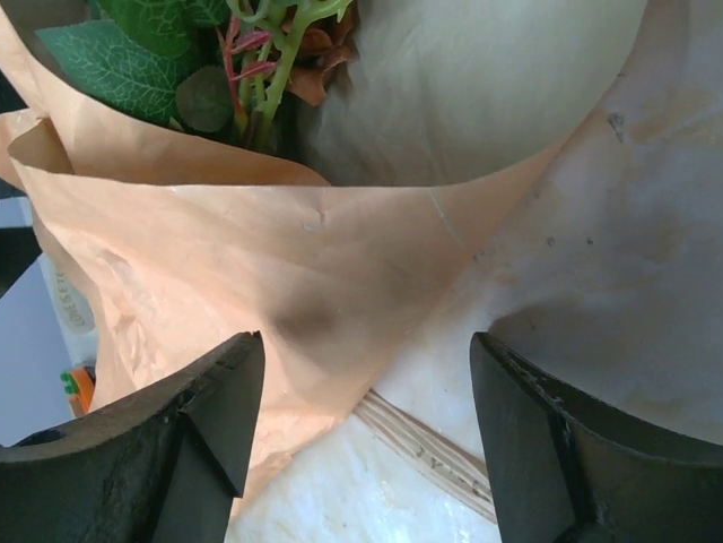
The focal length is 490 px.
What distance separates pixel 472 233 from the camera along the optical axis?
0.13 metres

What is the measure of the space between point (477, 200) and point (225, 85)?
89mm

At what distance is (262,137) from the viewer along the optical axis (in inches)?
6.43

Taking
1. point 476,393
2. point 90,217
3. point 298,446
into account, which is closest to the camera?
point 476,393

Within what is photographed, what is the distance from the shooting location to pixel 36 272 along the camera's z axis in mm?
752

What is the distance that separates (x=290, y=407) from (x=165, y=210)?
0.303 feet

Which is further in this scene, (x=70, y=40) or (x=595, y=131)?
(x=70, y=40)

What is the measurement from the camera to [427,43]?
0.14m

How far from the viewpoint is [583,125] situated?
112mm

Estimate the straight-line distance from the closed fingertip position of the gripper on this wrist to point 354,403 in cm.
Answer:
5.5

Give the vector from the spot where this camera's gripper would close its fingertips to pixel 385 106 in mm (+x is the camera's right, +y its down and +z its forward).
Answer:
(7, -74, 7)

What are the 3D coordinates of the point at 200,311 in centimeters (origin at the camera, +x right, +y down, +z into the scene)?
(-5.8, 1.5, 18.0)

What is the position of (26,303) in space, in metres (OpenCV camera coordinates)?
(-0.501, 0.048, 0.741)

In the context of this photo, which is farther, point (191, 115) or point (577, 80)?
point (191, 115)

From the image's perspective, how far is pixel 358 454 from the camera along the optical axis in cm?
21.8

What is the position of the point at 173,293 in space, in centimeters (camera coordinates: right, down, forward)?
(-6.8, 0.8, 18.0)

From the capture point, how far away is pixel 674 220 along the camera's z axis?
10.3cm

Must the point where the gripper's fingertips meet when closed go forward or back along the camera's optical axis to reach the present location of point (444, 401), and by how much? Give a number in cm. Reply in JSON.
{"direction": "forward", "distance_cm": 2.0}

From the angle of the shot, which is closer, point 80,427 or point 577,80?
point 80,427

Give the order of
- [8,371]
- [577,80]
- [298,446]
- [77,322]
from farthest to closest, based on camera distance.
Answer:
1. [8,371]
2. [77,322]
3. [298,446]
4. [577,80]

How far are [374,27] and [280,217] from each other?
6.9 centimetres

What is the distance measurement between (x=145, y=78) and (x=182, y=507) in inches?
4.74

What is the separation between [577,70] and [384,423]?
145 mm

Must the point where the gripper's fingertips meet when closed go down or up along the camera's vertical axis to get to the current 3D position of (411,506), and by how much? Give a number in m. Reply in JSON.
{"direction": "down", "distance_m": 0.074}

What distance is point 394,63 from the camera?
0.487 feet

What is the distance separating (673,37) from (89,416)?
13.2cm

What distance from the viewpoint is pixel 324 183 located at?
0.16 meters
